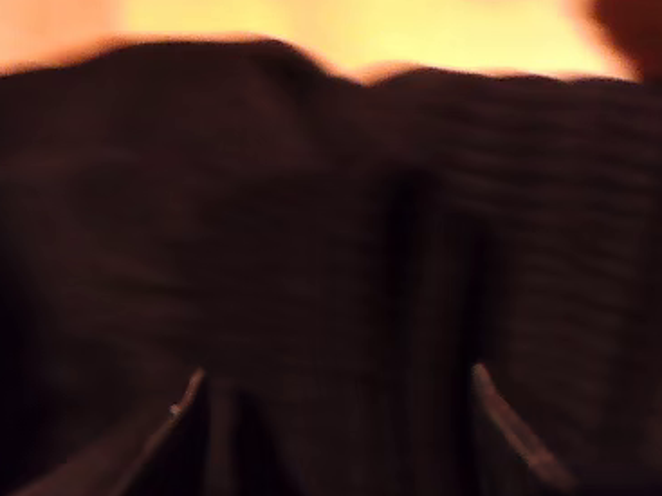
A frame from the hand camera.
the surface at (181, 130) depth estimate (inches) = 7.6
farther one between the surface at (621, 74) and the surface at (38, 105) = surface at (38, 105)
camera depth of the surface at (534, 238) (inches) = 6.6
the surface at (186, 249) z distance from camera (inches) = 7.0
the surface at (186, 249) / the surface at (38, 105) distance (inches) = 3.3
measured depth of the surface at (94, 352) (inches) = 7.1
